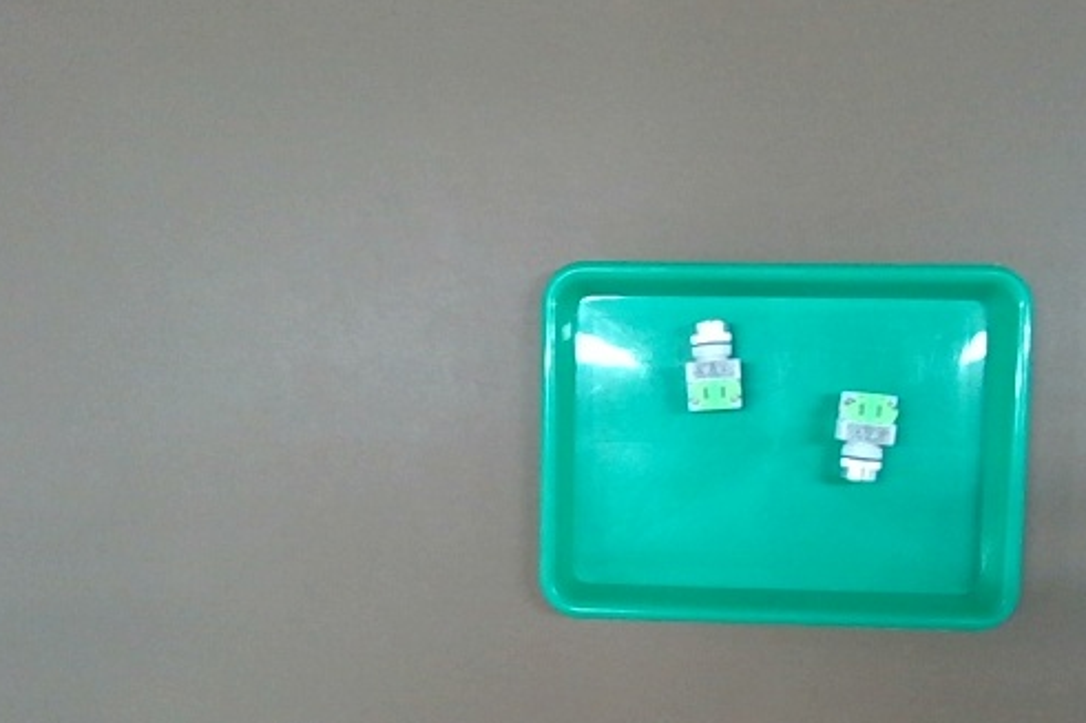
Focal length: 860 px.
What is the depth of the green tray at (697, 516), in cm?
60.1
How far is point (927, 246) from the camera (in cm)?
60.7
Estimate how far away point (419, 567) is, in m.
0.646
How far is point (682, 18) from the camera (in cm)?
60.7
